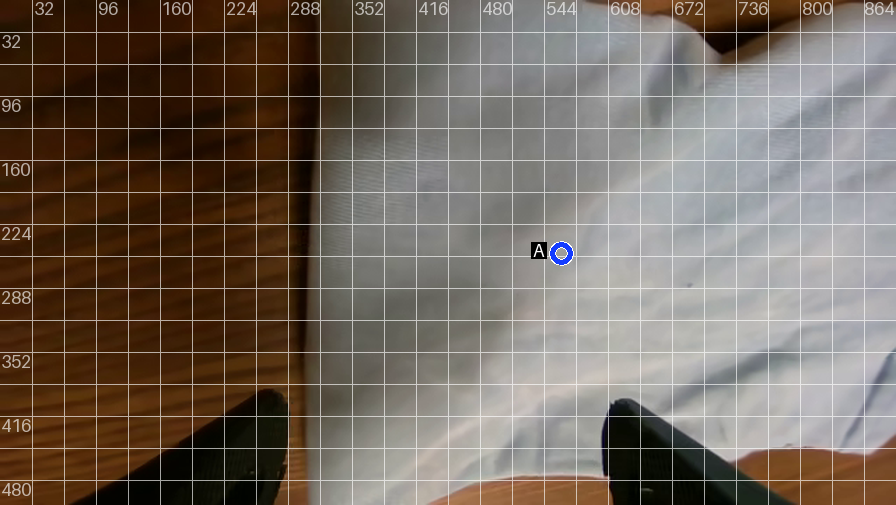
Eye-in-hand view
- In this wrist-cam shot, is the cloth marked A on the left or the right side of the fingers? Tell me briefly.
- Right, judging by the image.
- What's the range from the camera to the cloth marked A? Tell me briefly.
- Maybe 13.5 centimetres.
